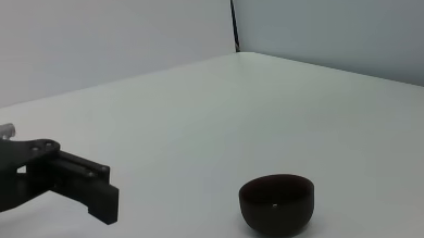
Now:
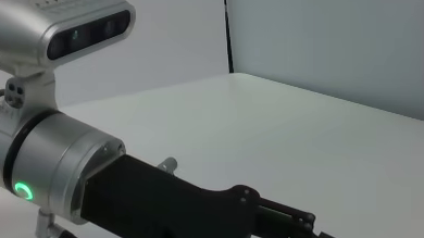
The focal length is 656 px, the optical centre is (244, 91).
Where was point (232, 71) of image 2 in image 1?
[238, 50]
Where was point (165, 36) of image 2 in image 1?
[171, 19]
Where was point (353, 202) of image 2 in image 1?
[367, 167]
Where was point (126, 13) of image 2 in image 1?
moved
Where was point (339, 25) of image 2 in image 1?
out of view
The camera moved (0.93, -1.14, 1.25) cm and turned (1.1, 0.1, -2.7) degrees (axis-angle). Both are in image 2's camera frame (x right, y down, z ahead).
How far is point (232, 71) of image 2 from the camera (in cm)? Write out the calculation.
In image 1: (238, 50)
Lens distortion: small
Without the rotation = (238, 50) rotated by (-1.1, -0.1, 2.7) degrees = (239, 62)
Disparity in y = 62 - 71 = -9 px, too small to triangulate
Estimated depth: about 101.9 cm
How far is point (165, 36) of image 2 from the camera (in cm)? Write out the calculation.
In image 1: (171, 19)
Lens distortion: small
Without the rotation = (171, 19) rotated by (-1.1, -0.1, 2.7) degrees = (173, 28)
Disparity in x = 173 - 165 = 8 px, too small to triangulate
Estimated depth: about 94.2 cm
